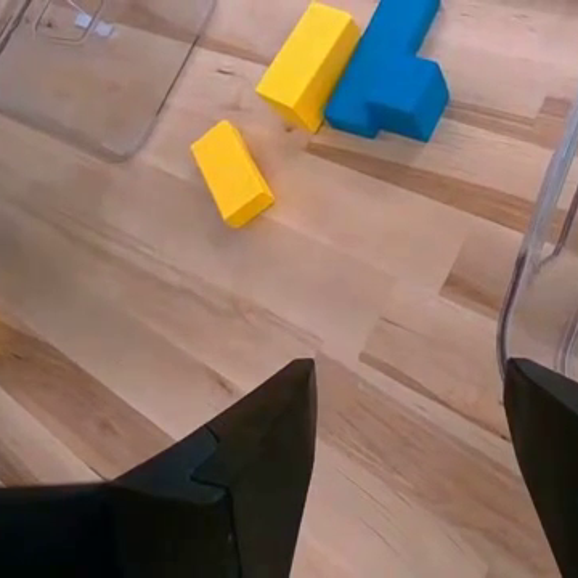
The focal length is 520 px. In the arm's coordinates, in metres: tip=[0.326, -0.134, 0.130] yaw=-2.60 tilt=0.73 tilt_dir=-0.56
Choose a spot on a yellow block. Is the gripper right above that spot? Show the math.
Yellow block: at (302, 74)
Where the gripper would land: (509, 412)
Error right in the image ≈ -0.092 m
Error up in the image ≈ 0.178 m
Image right, in the arm's axes = (cos(yaw), sin(yaw)) = (cos(-2.60), sin(-2.60)) = (-0.857, -0.516)
Image up, in the arm's axes = (-sin(yaw), cos(yaw)) = (0.516, -0.857)
Move = error right * image right + error up * image up = -0.092 * (-0.857, -0.516) + 0.178 * (0.516, -0.857) = (0.171, -0.105) m
Target = tip + move = (0.326, -0.134) + (0.171, -0.105) = (0.497, -0.239) m
Length of the move = sqrt(0.171^2 + (-0.105)^2) = 0.201 m
Lined up (within 0.02 m)? 0.201 >= 0.02, so no
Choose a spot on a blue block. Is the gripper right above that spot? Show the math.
Blue block: at (370, 106)
Where the gripper would land: (509, 412)
Error right in the image ≈ -0.056 m
Error up in the image ≈ 0.154 m
Image right, in the arm's axes = (cos(yaw), sin(yaw)) = (cos(-2.60), sin(-2.60)) = (-0.857, -0.516)
Image up, in the arm's axes = (-sin(yaw), cos(yaw)) = (0.516, -0.857)
Move = error right * image right + error up * image up = -0.056 * (-0.857, -0.516) + 0.154 * (0.516, -0.857) = (0.127, -0.103) m
Target = tip + move = (0.326, -0.134) + (0.127, -0.103) = (0.453, -0.237) m
Length of the move = sqrt(0.127^2 + (-0.103)^2) = 0.164 m
Lined up (within 0.02 m)? 0.164 >= 0.02, so no
